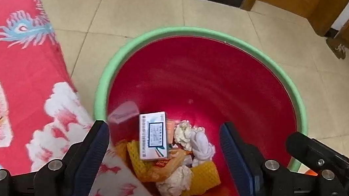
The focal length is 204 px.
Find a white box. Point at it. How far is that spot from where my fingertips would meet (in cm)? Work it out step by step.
Where the fingertips would meet: pixel (165, 124), depth: about 13.1 cm
White box: pixel (151, 135), depth: about 35.8 cm
Ahead = object depth - fingertip depth = 35.8 - 13.1 = 22.7 cm
Right of the fingertips: about -2.6 cm
Down from the fingertips: about 8.2 cm
Total distance = sqrt(ahead^2 + right^2 + down^2) = sqrt(22.7^2 + (-2.6)^2 + 8.2^2) = 24.3 cm
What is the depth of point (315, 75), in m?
1.13
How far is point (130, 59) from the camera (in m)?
0.23
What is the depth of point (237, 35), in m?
1.18
